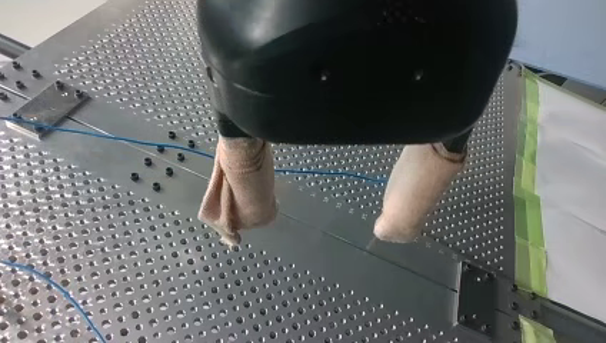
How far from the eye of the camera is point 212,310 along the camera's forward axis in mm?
474

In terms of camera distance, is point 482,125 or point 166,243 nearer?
point 166,243

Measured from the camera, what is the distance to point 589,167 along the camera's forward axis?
0.870 meters

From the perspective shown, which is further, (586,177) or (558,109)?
(558,109)

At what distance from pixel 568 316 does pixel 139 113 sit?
67.1 centimetres

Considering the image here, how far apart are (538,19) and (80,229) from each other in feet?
3.555

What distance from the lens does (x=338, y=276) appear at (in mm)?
545

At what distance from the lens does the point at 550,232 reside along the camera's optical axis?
0.710 m

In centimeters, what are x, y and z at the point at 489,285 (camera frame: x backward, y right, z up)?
(-59.8, 24.9, -13.7)

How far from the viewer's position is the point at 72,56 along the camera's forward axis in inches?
25.97

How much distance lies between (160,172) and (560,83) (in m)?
0.981

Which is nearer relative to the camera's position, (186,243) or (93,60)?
(186,243)

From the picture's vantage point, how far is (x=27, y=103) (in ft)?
1.891

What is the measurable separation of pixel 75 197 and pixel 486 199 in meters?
0.602

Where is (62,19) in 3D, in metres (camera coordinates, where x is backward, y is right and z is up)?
(-0.736, -0.416, 0.281)

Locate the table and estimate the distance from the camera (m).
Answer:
(107, 250), 0.485 m

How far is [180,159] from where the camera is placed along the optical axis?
1.943 ft

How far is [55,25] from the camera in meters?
0.726
